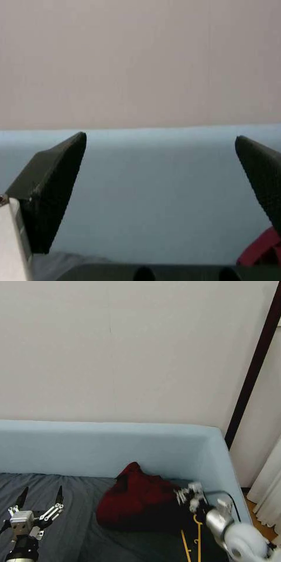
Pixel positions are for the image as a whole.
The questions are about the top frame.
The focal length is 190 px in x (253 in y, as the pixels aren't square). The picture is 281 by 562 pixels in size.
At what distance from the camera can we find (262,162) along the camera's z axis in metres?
0.097

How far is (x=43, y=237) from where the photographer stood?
0.079 m

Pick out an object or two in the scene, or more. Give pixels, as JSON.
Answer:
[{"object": "red garment", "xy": [263, 252]}]

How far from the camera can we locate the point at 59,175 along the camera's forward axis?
3.49 inches

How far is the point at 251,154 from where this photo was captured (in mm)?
105

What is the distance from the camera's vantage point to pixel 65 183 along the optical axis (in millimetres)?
96

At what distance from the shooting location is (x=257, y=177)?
101 millimetres

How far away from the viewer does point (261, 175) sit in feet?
0.318

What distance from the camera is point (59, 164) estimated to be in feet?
0.298
